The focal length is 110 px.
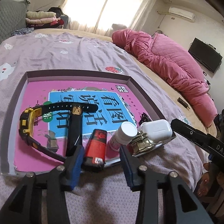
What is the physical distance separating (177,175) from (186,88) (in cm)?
74.7

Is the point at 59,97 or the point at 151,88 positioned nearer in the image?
the point at 59,97

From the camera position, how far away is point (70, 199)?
0.09m

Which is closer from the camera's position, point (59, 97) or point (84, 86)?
point (59, 97)

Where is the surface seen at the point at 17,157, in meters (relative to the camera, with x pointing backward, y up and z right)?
(-0.090, -0.058, -0.125)

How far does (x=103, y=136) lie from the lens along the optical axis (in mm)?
139

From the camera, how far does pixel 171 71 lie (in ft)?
2.09

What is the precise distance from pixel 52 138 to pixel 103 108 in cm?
11.8

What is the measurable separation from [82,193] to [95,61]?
0.44 meters

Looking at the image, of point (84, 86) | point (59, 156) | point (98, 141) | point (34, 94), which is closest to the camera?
point (59, 156)

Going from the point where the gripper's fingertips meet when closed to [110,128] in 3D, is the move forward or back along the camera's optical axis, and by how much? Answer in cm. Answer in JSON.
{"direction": "forward", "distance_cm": 6.0}

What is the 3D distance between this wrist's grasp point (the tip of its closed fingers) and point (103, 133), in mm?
24

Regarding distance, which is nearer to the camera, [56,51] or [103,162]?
[103,162]

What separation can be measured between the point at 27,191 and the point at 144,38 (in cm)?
110.0

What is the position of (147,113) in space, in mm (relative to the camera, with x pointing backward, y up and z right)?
(-262, -4, 90)

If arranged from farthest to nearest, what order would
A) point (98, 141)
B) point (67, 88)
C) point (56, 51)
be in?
point (56, 51)
point (67, 88)
point (98, 141)

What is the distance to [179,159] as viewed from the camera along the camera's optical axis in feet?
0.67

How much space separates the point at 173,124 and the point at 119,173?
0.12 meters

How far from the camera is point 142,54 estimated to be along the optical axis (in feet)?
2.41

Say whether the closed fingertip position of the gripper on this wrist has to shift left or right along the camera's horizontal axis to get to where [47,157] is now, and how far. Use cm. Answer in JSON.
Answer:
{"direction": "left", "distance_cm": 7.3}

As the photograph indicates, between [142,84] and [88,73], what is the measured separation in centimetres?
23.6

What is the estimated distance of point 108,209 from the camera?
0.10 metres

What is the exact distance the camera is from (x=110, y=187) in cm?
12.6

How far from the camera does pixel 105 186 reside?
124 mm

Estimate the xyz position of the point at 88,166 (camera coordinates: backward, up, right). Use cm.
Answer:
(-9.4, -5.5, -2.3)

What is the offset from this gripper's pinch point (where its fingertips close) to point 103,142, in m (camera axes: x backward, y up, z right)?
(-0.003, 0.007, 0.001)

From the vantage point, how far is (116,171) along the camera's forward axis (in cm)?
14.7
